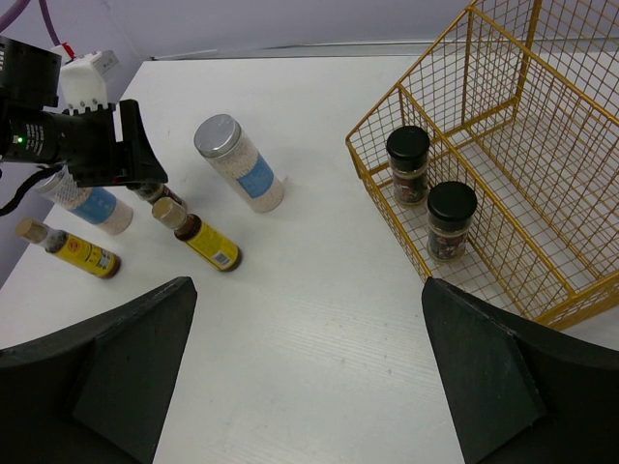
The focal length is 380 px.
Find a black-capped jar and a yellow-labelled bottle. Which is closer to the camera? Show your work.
Black-capped jar: pixel (409, 140), depth ≈ 36.5 cm
Yellow-labelled bottle: pixel (68, 246), depth ≈ 52.8 cm
Comparison: 36.5 < 52.8
Answer: black-capped jar
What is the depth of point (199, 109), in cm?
72.3
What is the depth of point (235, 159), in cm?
46.0
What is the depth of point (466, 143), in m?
0.50
